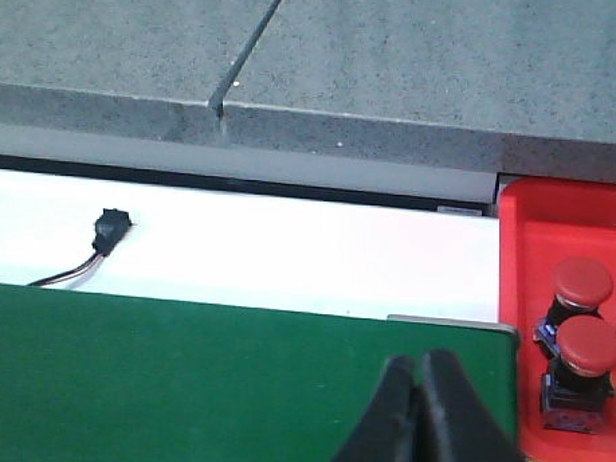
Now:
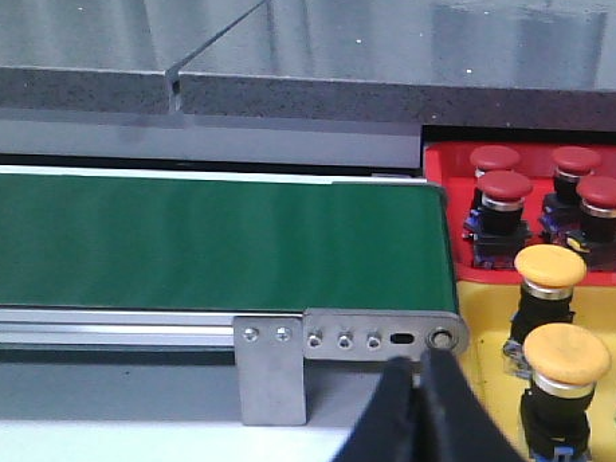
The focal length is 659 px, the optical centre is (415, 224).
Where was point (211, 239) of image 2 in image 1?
[249, 435]
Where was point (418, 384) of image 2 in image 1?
on the gripper
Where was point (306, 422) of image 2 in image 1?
out of view
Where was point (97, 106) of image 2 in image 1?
[135, 131]
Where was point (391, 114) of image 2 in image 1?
[464, 159]
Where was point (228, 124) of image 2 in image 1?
[280, 152]
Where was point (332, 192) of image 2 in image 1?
[387, 340]
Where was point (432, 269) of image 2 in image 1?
out of view
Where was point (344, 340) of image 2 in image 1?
out of view
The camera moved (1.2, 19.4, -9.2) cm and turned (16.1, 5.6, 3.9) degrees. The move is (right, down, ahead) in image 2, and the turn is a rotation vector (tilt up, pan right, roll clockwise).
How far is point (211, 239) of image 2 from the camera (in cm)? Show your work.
Match in image 1: (249, 435)
Lens distortion: small
With the camera's turn undone = (249, 435) rotated by (-16.1, -5.6, -3.9) degrees = (172, 694)
Shift in y = 694 - 239 = 455 px
Pixels from centre = 694 - 224 = 470 px
Depth = (focal length * move down - pixels from centre * move ahead) / shift = (659 * 19.4 - 470 * (-9.2)) / 455 = (12784.6 - (-4324)) / 455 = 17108.6 / 455 = 37.6 cm
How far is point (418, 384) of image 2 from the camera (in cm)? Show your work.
Match in image 1: it moves with the camera, so can't triangulate
Estimated depth: about 10.0 cm
